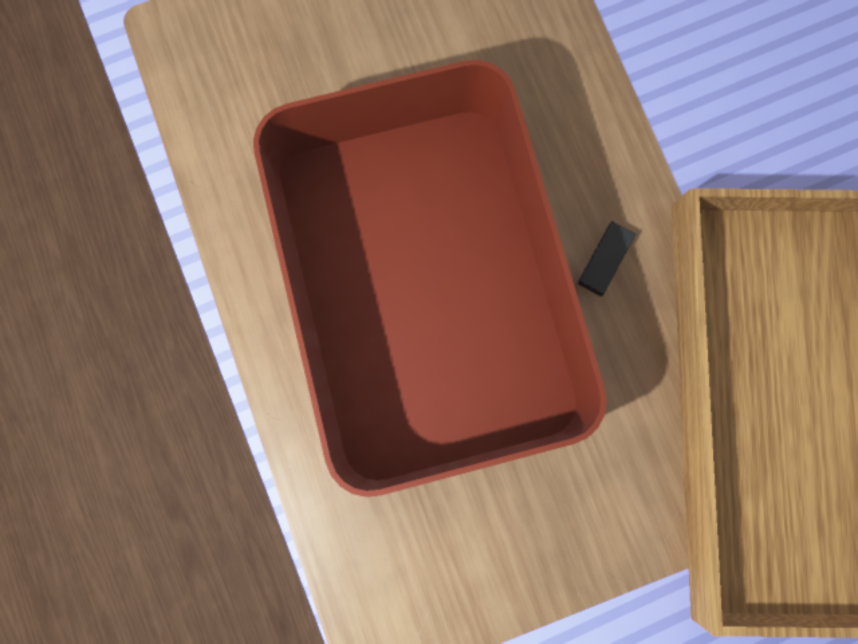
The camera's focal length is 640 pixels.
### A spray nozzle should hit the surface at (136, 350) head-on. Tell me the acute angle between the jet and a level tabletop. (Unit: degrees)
90 degrees

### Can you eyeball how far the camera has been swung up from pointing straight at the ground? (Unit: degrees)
9 degrees

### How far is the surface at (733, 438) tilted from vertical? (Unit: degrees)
90 degrees

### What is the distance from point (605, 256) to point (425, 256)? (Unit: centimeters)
15 centimeters

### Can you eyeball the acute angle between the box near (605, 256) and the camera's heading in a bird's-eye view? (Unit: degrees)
29 degrees

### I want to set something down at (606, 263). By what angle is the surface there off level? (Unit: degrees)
0 degrees

